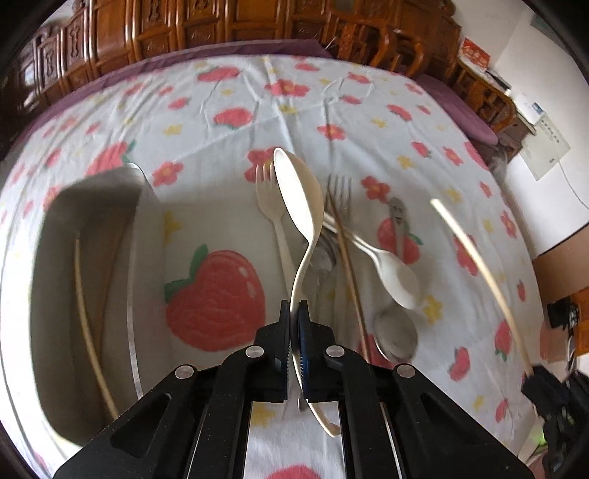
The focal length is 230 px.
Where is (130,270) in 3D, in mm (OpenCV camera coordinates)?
(-94, 11, 105)

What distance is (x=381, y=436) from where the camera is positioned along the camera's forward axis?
0.132 ft

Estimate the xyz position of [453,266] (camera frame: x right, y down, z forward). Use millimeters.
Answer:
(171, 17, 198)

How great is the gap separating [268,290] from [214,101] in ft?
0.886

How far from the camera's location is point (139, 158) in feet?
0.659

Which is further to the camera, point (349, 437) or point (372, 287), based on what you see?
point (372, 287)

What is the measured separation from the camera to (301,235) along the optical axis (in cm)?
18.7

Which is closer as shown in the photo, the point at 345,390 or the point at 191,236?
the point at 345,390

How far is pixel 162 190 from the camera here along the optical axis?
0.616ft

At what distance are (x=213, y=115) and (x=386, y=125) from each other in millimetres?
244

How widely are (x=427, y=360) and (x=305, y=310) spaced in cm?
13.8

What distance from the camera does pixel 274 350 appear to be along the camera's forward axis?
0.273 ft

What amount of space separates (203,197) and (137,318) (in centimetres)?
12.4

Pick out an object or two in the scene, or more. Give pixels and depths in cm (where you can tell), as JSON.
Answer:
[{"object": "cream fork", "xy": [274, 214], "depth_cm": 19.2}, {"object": "metal tray", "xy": [136, 265], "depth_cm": 11.0}, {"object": "large cream spoon", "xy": [298, 192], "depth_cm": 12.0}, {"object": "dark chopstick", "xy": [348, 265], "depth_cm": 18.0}, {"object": "pale chopstick", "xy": [83, 303]}]

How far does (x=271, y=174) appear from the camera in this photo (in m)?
0.209

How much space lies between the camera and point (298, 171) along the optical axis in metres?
0.118

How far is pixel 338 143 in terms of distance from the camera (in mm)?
242

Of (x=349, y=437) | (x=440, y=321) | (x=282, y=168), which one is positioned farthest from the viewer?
(x=440, y=321)
